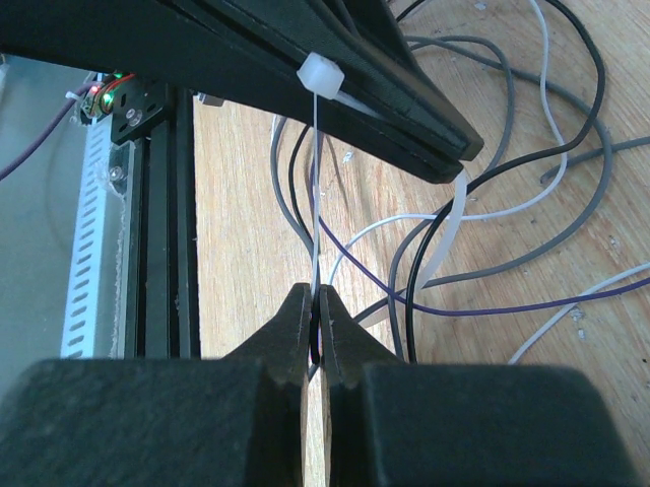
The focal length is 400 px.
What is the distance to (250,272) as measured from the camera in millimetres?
231

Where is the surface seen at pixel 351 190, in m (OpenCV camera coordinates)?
(0.013, -0.030, 0.215)

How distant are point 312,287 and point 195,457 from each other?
104 millimetres

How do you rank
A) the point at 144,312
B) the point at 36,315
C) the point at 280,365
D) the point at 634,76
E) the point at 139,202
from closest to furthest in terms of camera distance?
the point at 280,365 → the point at 634,76 → the point at 144,312 → the point at 139,202 → the point at 36,315

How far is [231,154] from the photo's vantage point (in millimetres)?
275

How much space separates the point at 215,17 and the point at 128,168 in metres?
0.28

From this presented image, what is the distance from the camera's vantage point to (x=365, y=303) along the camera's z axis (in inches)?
7.47

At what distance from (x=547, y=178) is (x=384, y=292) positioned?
0.282 feet

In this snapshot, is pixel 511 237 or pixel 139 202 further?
pixel 139 202

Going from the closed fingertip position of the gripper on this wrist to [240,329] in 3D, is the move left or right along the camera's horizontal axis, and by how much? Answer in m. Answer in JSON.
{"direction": "left", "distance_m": 0.043}

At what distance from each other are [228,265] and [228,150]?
87mm

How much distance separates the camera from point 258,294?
0.22 m

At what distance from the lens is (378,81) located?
8.6 centimetres

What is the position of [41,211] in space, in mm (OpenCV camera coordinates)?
(-277, -33, 382)

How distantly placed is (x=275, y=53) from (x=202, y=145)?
226 millimetres

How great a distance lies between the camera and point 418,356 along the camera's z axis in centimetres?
17.0

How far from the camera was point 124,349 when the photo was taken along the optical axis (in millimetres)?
255

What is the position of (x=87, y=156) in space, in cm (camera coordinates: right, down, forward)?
(-22.4, -8.4, 37.0)

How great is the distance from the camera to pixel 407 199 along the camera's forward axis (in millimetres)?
197

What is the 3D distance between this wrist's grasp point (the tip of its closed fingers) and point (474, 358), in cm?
7.1

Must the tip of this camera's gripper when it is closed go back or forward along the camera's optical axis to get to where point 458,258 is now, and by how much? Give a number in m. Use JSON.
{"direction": "forward", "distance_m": 0.027}

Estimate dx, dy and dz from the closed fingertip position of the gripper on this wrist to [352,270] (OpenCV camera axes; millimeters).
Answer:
(18, -6, 50)

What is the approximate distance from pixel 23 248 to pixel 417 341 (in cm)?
38.8

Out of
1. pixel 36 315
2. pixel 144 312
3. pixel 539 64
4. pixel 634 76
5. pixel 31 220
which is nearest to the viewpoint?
pixel 634 76

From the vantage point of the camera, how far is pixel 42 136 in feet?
1.36

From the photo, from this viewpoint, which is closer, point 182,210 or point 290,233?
point 290,233

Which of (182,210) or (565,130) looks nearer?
(565,130)
